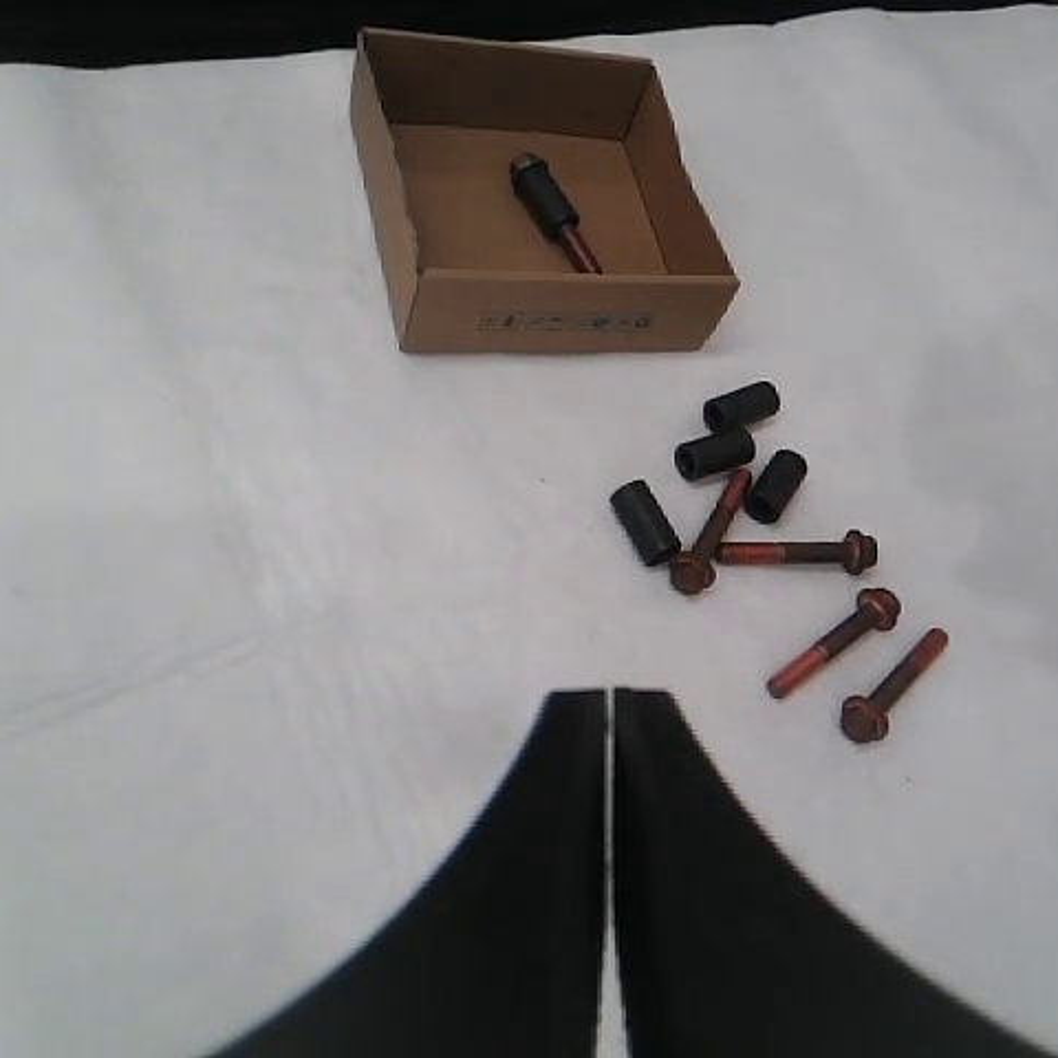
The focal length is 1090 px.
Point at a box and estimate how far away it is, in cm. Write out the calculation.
Location: (554, 311)
Opposite edges: (366, 191), (693, 191)
Apparent size = 693 - 366 = 327 px
True size ~ 15.3 cm
Depth = focal length * true size / apparent size = 1090 * 15.3 / 327 = 51.0 cm
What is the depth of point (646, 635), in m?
0.435
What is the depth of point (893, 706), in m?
0.452
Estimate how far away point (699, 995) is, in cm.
6.4
